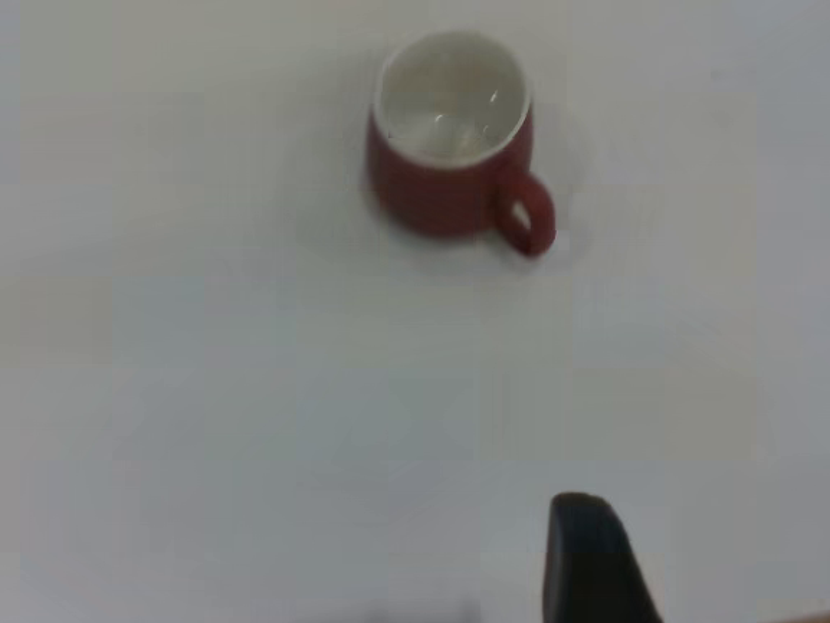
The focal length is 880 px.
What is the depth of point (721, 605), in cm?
44.4
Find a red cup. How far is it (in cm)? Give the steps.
Position in the image: (450, 121)
Opposite edges: (430, 35), (470, 235)
Apparent size = sqrt((470 - 430)**2 + (235 - 35)**2) = 204 px
Real size ~ 10.7 cm
Distance from the camera = focal length * real size / apparent size = 880 * 10.7 / 204 = 46.2 cm
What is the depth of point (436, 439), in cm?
47.2
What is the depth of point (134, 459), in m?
0.474
